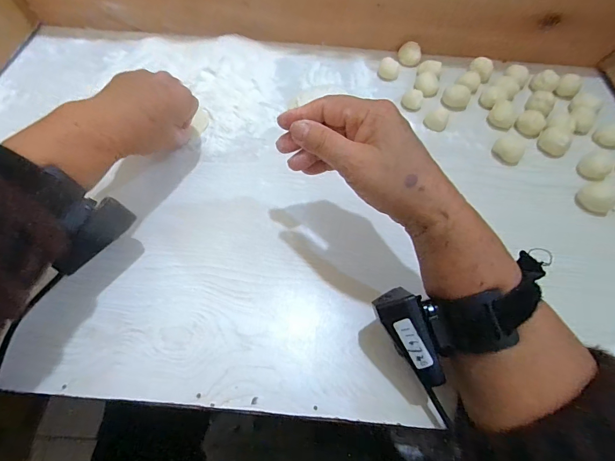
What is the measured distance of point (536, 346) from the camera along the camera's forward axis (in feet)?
0.750

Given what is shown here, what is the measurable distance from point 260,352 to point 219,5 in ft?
1.439

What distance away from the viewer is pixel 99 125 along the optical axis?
0.888 ft

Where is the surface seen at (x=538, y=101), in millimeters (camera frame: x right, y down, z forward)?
(283, -159, 451)

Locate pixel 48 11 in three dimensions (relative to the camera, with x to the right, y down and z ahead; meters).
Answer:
(-0.354, -0.299, 0.468)

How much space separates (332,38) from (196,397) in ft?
1.545

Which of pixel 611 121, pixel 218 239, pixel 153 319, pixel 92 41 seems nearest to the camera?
pixel 153 319

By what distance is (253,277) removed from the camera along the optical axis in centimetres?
33.6

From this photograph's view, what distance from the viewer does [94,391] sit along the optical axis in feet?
0.919

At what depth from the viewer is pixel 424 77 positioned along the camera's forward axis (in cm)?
46.3

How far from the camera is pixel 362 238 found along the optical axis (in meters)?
0.366

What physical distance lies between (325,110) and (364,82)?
23.3 cm

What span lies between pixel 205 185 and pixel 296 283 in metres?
0.148

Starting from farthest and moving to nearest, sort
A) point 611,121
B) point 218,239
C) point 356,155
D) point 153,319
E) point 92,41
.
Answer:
1. point 92,41
2. point 611,121
3. point 218,239
4. point 153,319
5. point 356,155

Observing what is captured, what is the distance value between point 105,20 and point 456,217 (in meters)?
0.533

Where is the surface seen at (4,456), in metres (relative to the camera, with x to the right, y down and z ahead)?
(-0.682, 0.508, 0.778)

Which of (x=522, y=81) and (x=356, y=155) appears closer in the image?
(x=356, y=155)

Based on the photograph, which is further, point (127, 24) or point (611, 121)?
point (127, 24)

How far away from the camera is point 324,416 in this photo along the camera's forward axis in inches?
11.28

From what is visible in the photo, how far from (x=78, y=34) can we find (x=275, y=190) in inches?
15.15

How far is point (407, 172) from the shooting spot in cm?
23.7

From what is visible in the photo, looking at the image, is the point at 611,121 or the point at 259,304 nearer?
the point at 259,304

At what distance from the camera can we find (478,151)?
0.432 metres
